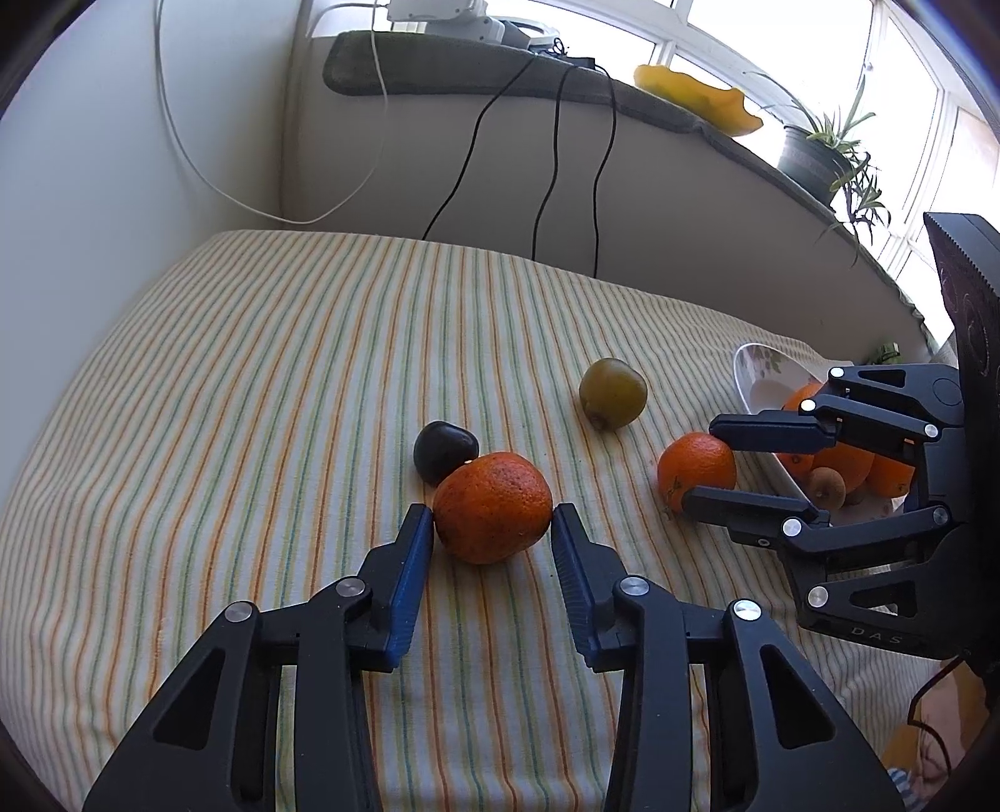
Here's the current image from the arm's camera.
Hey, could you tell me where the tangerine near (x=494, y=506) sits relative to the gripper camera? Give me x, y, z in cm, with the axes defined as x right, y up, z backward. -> (0.1, -2.6, -10.7)
